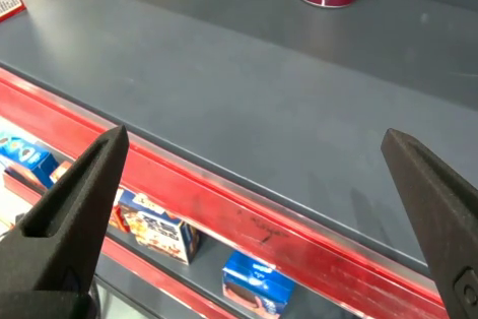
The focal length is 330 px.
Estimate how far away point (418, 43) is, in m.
0.28
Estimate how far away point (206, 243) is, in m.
0.57
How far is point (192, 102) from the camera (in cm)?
23.7
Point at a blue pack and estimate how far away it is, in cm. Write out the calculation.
Pixel: (257, 285)
Opposite edges: (224, 268), (286, 303)
Size in pixels = sqrt((286 - 224)**2 + (303 - 268)**2) = 71 px
Real size ~ 9.0 cm
Depth = focal length * real size / size in pixels = 330 * 9.0 / 71 = 41.8 cm
